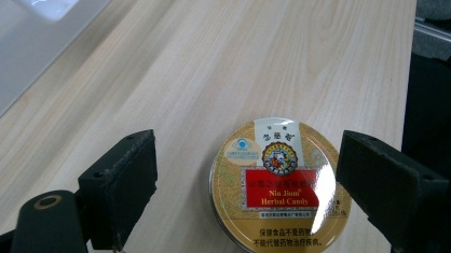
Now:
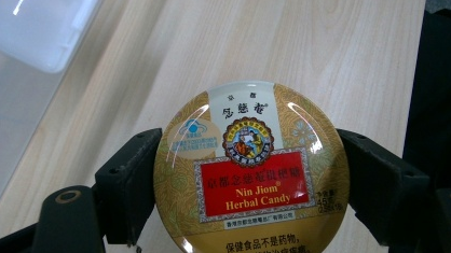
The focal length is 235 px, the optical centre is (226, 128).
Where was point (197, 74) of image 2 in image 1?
[194, 65]
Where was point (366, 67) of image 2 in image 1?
[360, 76]
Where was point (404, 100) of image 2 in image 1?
[398, 110]
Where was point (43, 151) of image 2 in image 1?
[21, 119]
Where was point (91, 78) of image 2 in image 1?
[88, 57]
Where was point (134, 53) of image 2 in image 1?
[135, 40]
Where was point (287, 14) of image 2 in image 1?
[285, 24]
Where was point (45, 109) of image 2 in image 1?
[35, 79]
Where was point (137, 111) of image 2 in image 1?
[128, 91]
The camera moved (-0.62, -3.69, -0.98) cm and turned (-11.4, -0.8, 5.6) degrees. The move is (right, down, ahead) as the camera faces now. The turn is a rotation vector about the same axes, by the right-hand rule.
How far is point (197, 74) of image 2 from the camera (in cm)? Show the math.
Same point in image 1: (194, 65)
Lens distortion: small
Without the rotation = (194, 65) rotated by (11.4, 0.8, -5.6) degrees = (186, 15)
Parallax in y = 15 - 74 = -59 px
Pixels from centre = 15 - 128 = -113 px
Depth = (focal length * move down - pixels from centre * move ahead) / parallax = (235 * (-3.69) - (-113) * (-0.98)) / (-59) = (-867.15 - 110.74) / (-59) = -977.89 / (-59) = 16.6 cm
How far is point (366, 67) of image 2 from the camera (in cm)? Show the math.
Same point in image 1: (360, 76)
Lens distortion: small
Without the rotation = (360, 76) rotated by (11.4, 0.8, -5.6) degrees = (366, 9)
Parallax in y = 9 - 67 = -58 px
Pixels from centre = 9 - 128 = -119 px
Depth = (focal length * move down - pixels from centre * move ahead) / parallax = (235 * (-3.69) - (-119) * (-0.98)) / (-58) = (-867.15 - 116.62) / (-58) = -983.77 / (-58) = 17.0 cm
